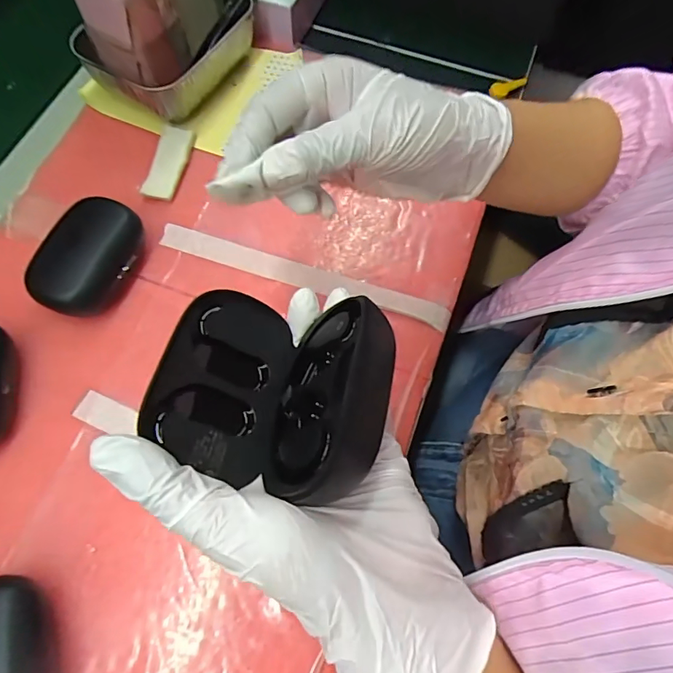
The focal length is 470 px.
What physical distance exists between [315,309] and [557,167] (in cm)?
18.6

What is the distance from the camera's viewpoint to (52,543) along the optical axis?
0.27m

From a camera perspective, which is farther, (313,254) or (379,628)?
(313,254)

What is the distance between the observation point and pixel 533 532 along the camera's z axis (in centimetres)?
18.5

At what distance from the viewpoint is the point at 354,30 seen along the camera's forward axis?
0.44m

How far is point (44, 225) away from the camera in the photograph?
0.35 metres

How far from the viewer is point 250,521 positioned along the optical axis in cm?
16.1

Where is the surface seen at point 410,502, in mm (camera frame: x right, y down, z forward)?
(30, 66, 186)

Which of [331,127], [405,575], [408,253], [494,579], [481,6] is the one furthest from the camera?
[481,6]

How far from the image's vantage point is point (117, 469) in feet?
0.52

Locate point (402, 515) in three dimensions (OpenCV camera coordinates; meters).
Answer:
(0.025, 0.069, 0.180)

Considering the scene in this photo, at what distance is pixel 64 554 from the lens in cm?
27.0

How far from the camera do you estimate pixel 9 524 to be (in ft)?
0.90

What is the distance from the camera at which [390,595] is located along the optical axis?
160 mm

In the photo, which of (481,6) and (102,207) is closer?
(102,207)

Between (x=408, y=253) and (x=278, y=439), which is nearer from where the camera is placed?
(x=278, y=439)

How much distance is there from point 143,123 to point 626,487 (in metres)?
0.41

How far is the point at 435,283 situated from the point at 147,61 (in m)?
0.27

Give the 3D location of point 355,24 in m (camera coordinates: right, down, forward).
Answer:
(0.017, -0.288, 0.431)

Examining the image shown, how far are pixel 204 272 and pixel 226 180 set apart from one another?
5.86 inches

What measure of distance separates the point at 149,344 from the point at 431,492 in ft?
0.76

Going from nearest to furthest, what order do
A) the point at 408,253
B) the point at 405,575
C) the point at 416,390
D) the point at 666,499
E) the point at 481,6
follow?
the point at 666,499, the point at 405,575, the point at 416,390, the point at 408,253, the point at 481,6

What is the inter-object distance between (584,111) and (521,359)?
6.28 inches
